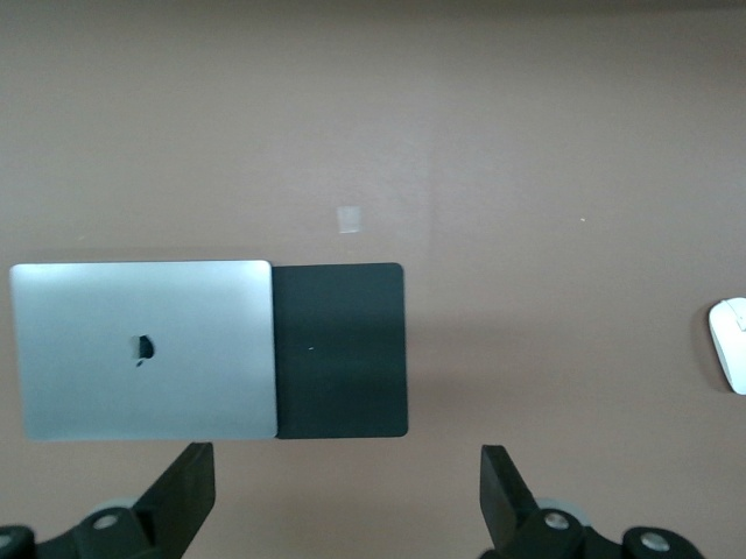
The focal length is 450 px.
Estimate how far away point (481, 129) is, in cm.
50.5
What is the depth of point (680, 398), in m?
0.524
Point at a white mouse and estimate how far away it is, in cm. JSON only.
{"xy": [729, 313], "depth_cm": 50.3}
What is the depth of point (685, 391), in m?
0.523
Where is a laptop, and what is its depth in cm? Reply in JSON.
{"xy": [138, 349], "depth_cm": 52.0}
